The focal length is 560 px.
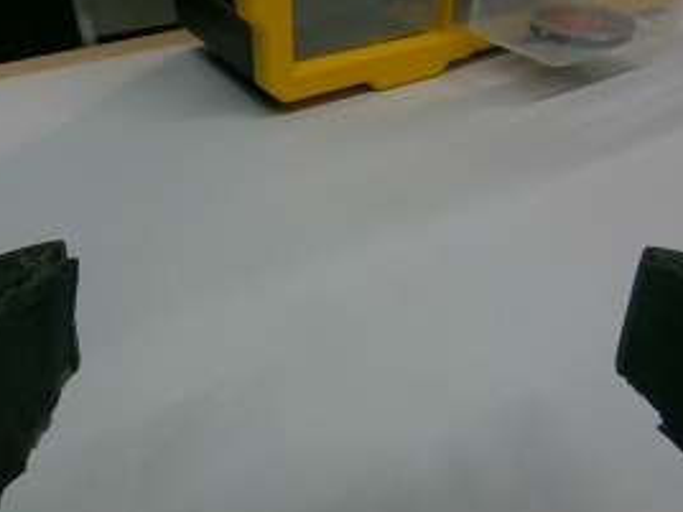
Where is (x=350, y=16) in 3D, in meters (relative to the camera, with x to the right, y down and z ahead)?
(0.005, -0.142, 0.325)

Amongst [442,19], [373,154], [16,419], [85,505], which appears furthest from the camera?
[442,19]

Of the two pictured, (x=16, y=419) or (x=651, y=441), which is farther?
(x=651, y=441)

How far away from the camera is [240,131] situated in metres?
0.307

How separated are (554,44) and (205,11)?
0.210 m

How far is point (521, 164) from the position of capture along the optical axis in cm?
28.4

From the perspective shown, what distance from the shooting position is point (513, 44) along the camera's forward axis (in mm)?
335

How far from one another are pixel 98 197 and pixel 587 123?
0.265 metres

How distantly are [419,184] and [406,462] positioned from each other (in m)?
0.146

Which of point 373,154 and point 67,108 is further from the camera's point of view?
point 67,108

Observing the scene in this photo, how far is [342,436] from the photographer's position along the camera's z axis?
162 mm

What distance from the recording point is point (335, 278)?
0.214 metres

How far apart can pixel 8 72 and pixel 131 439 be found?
13.34 inches

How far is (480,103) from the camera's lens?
340mm

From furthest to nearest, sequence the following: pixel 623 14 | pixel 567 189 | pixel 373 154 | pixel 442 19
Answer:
pixel 442 19 > pixel 623 14 > pixel 373 154 > pixel 567 189

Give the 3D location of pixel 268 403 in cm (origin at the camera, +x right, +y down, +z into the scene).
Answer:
(-2.3, 4.5, 17.0)

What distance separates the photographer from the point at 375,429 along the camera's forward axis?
0.164m

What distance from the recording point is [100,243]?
226 mm

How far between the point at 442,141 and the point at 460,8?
0.113 m

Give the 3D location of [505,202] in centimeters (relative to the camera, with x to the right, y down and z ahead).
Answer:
(7.4, -2.4, 25.7)

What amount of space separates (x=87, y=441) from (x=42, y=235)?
112 millimetres

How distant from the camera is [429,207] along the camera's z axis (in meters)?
0.253

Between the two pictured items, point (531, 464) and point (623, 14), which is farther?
point (623, 14)
